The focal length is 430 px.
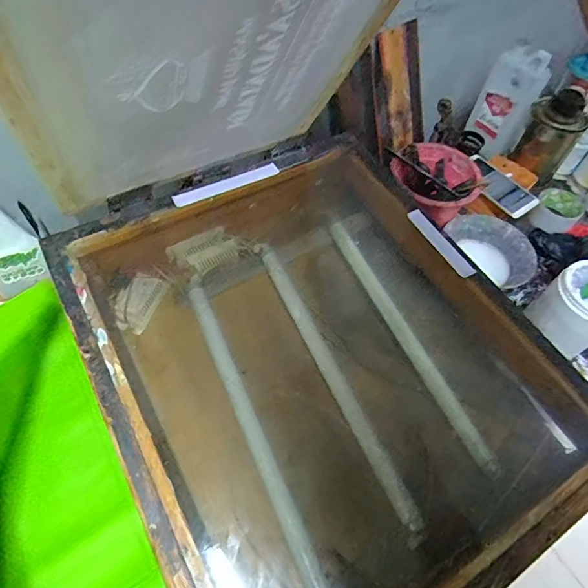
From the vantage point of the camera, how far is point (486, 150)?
908 mm

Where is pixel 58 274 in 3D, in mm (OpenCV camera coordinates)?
(-291, -24, 531)

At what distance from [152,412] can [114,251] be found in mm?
241

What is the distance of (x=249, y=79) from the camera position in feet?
1.363

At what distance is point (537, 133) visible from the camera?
83.7 cm

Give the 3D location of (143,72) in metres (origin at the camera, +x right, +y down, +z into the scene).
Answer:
(-0.115, -0.170, 0.328)

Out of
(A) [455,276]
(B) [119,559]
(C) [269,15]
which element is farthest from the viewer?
(A) [455,276]

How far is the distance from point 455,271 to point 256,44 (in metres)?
0.385

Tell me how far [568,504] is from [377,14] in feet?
1.717

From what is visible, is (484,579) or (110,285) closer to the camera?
(484,579)

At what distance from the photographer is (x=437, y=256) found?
1.989 feet

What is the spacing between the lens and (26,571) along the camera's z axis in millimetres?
477

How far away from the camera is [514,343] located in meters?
0.535

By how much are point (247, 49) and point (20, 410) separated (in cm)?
49.2

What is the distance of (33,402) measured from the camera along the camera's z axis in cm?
55.6

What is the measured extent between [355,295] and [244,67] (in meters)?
0.405

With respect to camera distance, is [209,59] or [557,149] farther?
[557,149]

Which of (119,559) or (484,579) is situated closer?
(484,579)

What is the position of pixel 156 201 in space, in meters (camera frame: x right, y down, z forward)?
(-0.192, -0.129, 0.599)

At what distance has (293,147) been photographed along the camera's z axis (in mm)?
674

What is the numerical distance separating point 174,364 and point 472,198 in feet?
1.744

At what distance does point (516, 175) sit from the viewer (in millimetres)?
849

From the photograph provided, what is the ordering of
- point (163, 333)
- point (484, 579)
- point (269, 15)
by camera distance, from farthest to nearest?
point (163, 333)
point (484, 579)
point (269, 15)
